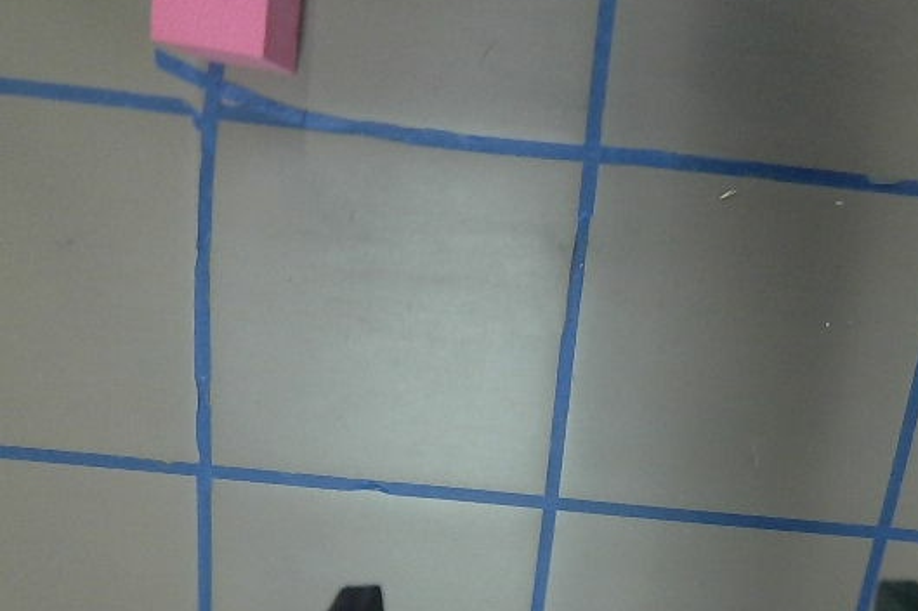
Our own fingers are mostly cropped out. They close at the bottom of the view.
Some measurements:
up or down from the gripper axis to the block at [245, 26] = up
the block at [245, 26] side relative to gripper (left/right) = left
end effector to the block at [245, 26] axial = 302 millimetres
